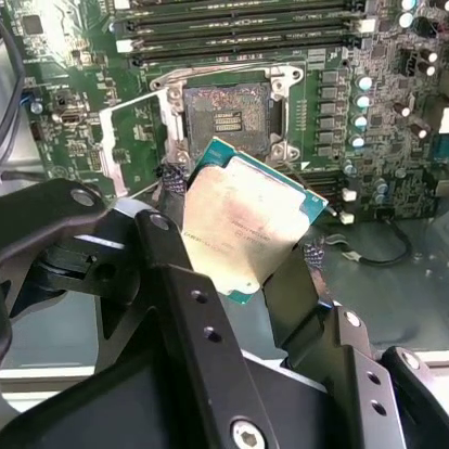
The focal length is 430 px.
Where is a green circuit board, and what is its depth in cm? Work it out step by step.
Position in the image: (135, 80)
Opposite edges: (28, 110), (424, 110)
Apparent size = 424 - 28 = 396 px
Actual size ~ 27.7 cm
Depth = focal length * actual size / apparent size = 430 * 27.7 / 396 = 30.1 cm
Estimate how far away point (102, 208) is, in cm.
10.4
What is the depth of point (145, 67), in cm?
28.6
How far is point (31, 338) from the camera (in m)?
0.265
